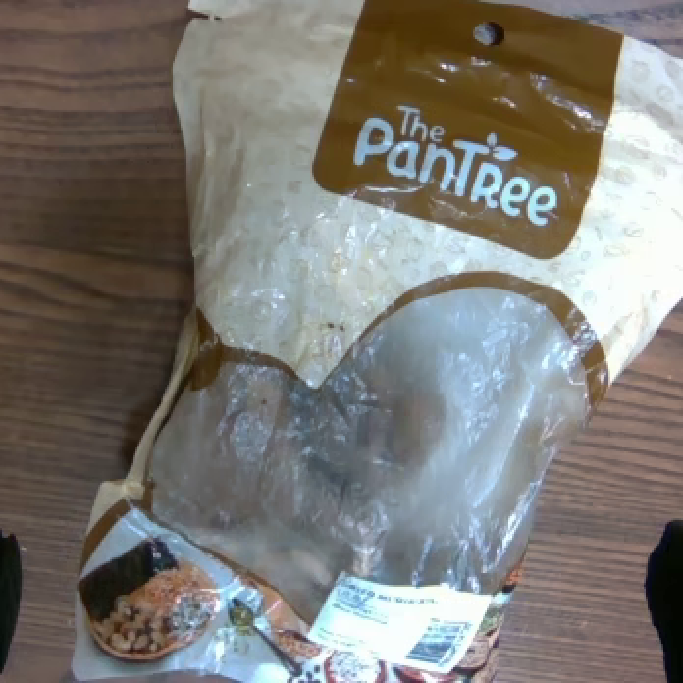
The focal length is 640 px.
Query: Is the gripper going to be short of the packet even after moving 6 centimeters in the direction it points? (yes/no)
Result: Yes
Query: How far left or right should I steer the arm to line up with the packet? Reply in plain English.
Result: 4.0 centimeters right, more or less.
Query: Am I supposed to move up or down in my camera frame to point at the packet? Reply in plain English.
Result: It's up.
